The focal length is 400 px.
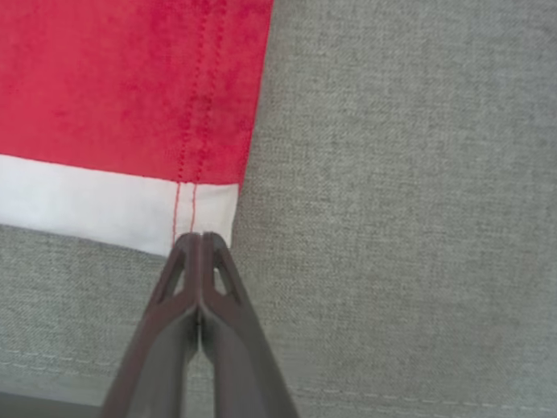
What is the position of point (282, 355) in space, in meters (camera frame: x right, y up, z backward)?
(0.001, -0.045, -0.125)

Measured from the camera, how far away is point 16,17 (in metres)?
0.099

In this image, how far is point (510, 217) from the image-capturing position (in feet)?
0.404

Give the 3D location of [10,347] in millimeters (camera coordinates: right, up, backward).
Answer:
(-88, -47, -120)

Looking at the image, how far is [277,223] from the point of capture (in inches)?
4.56

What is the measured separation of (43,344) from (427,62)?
145 millimetres

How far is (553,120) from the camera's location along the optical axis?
0.398ft

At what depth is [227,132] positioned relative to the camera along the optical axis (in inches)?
4.19

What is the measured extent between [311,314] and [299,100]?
63 mm

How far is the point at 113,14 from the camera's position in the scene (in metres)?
0.101

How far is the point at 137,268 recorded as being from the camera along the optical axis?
11.6cm

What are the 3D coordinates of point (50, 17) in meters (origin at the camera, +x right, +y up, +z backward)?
(-0.063, 0.054, -0.100)

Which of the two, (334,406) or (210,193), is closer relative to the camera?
(210,193)

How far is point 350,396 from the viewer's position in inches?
5.09

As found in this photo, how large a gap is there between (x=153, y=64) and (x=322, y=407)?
0.115 meters

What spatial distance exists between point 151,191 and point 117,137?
0.059 feet

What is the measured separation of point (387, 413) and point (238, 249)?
71 mm

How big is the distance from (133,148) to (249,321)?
0.201ft

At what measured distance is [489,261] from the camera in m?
0.124
